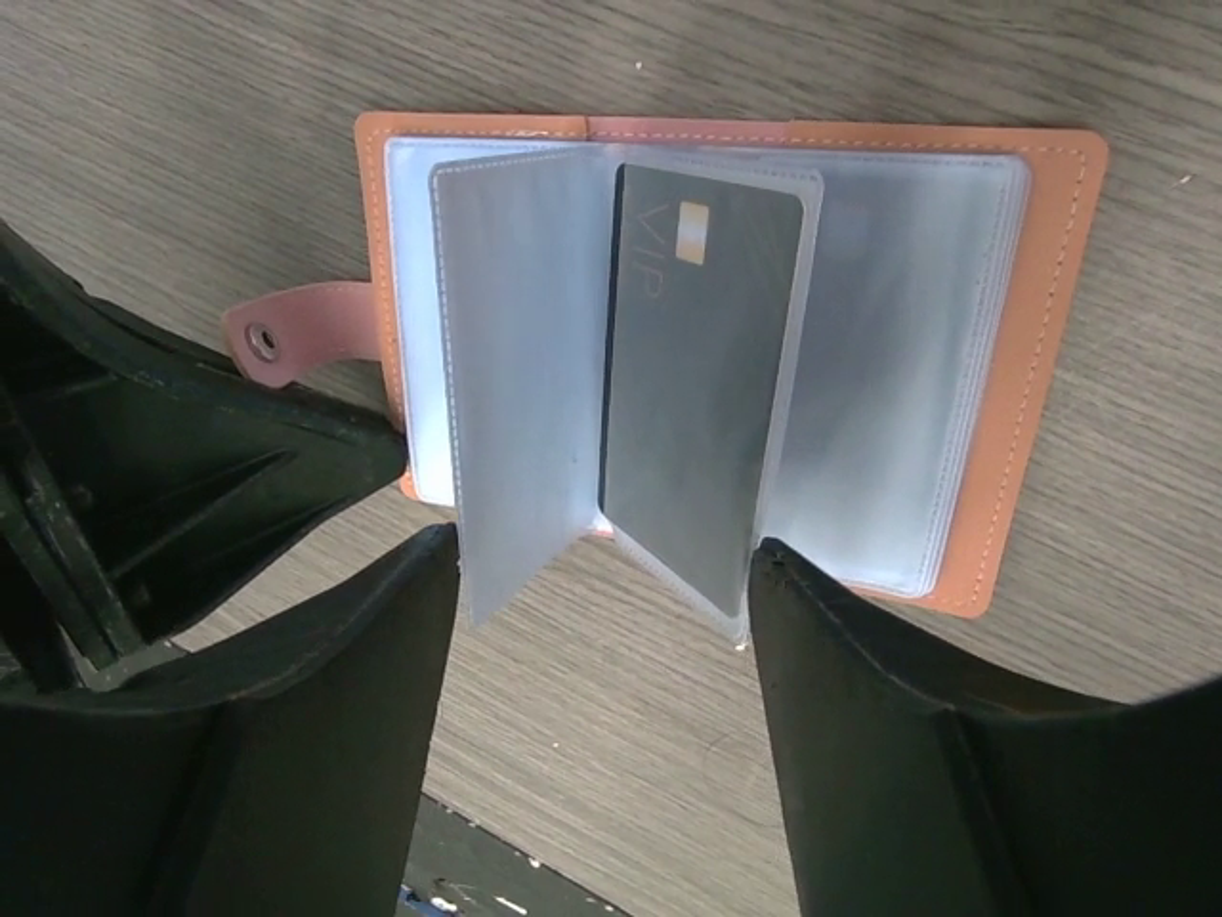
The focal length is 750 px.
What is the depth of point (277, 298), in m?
0.189
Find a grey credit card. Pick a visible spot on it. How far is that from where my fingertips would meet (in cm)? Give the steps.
Where the fingertips would meet: at (599, 548), depth ~ 14.9 cm
Grey credit card: at (707, 247), depth ~ 14.0 cm
Forward = object depth - fingertip depth = 14.0 - 14.9 = -0.9 cm
Right of the fingertips ~ 2.0 cm
Down from the fingertips ~ -5.7 cm
Straight-line distance = sqrt(forward**2 + right**2 + down**2) = sqrt((-0.9)**2 + 2.0**2 + (-5.7)**2) = 6.1 cm
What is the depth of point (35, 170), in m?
0.222
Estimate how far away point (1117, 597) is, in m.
0.166
